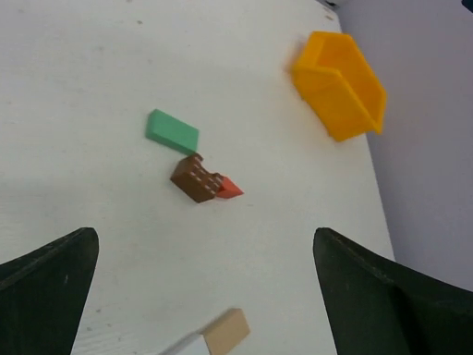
What's the green block near (172, 131)'s width?
1: 3.4 cm
2: 1.7 cm
-> 1
Quick one: the yellow plastic bin near (341, 84) or the pale flat plank near (198, 352), which is farther out from the camera?
1: the yellow plastic bin
2: the pale flat plank
-> 1
How long is the brown block near (197, 178) at its longest point?
1: 5.5 cm
2: 11.1 cm
3: 2.7 cm
4: 22.3 cm
-> 1
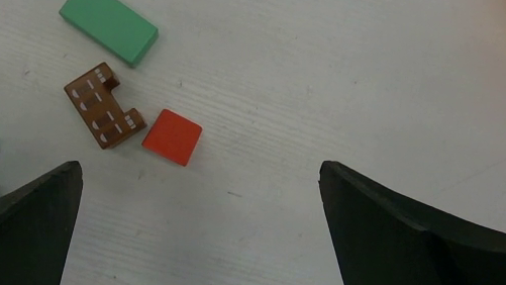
What's the red block near (172, 136)'s width?
1: 0.5 cm
2: 1.7 cm
3: 2.9 cm
4: 0.9 cm
-> 3
